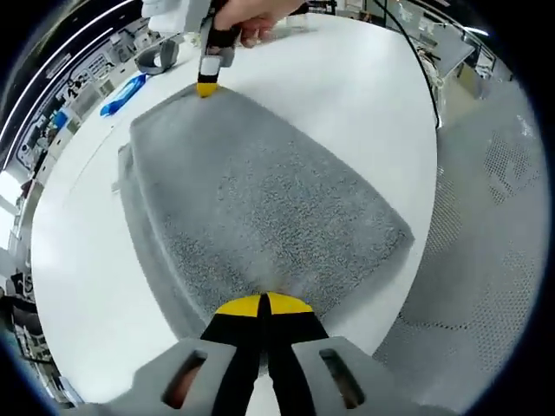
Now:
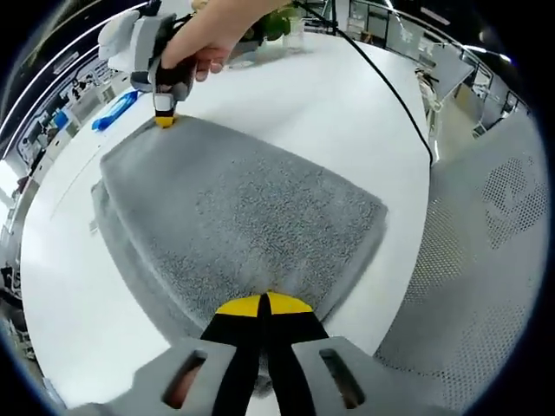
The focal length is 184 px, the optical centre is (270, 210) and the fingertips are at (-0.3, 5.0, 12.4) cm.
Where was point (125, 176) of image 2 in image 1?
[153, 145]
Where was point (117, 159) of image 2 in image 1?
[147, 126]
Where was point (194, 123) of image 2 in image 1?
[231, 96]
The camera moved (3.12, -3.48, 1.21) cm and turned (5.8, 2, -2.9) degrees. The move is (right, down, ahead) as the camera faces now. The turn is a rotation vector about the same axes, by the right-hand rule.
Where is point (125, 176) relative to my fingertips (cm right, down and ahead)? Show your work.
Match in image 1: (153, 145)
Lens distortion: too large to triangulate
Depth by eye ≈ 16.9 cm
Right of the camera ≈ -17.7 cm
Down from the camera ≈ -4.2 cm
Offset = (right, down, depth) - fingertips = (-17.7, -4.2, 16.9) - (-0.3, 5.0, 12.4) = (-17.4, -9.2, 4.5) cm
Between the fingers? no
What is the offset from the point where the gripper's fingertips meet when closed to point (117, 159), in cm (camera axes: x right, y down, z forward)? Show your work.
Match in image 1: (147, 126)
Lens distortion: too large to triangulate
Depth by eye ≈ 18.9 cm
Right of the camera ≈ -22.1 cm
Down from the camera ≈ -7.4 cm
Offset = (right, down, depth) - fingertips = (-22.1, -7.4, 18.9) - (-0.3, 5.0, 12.4) = (-21.8, -12.4, 6.5) cm
Between the fingers? no
